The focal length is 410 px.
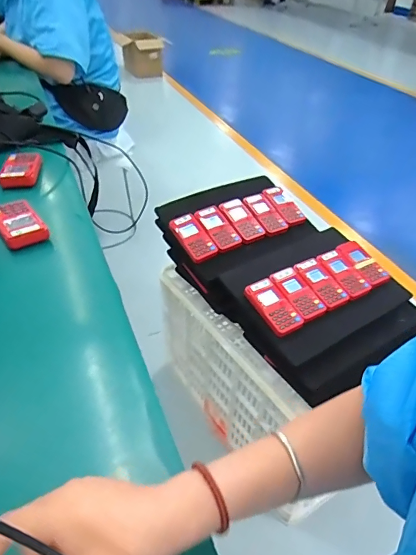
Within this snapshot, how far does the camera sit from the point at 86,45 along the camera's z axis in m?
1.322

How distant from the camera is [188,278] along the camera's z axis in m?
1.023

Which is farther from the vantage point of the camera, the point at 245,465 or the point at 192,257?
the point at 192,257

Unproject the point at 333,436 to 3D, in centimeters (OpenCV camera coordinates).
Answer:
(9.7, 12.3, 30.6)

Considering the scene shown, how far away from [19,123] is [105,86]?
72.6 cm

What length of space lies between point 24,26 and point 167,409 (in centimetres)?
119.8

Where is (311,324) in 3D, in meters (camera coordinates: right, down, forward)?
(0.201, 0.094, 0.789)

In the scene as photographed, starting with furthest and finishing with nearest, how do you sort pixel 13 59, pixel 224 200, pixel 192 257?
pixel 13 59, pixel 224 200, pixel 192 257

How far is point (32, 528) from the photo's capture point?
0.799ft

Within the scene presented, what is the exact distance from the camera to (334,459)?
0.997 ft

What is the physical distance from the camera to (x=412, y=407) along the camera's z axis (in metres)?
0.234

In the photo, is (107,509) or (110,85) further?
(110,85)

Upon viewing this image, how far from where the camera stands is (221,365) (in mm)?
1006

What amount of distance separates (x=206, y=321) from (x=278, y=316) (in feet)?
0.828

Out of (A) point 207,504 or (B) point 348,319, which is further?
(B) point 348,319

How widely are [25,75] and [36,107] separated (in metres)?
0.555

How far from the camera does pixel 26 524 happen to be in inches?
9.67

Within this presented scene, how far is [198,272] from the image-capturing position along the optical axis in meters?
0.928

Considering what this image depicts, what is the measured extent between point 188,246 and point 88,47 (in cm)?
81.5

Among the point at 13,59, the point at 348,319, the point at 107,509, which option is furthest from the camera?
the point at 13,59

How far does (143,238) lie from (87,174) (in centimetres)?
86.7

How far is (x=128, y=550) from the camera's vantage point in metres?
0.245

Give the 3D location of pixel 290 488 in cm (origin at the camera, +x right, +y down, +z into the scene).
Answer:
(6.2, 15.8, 29.4)
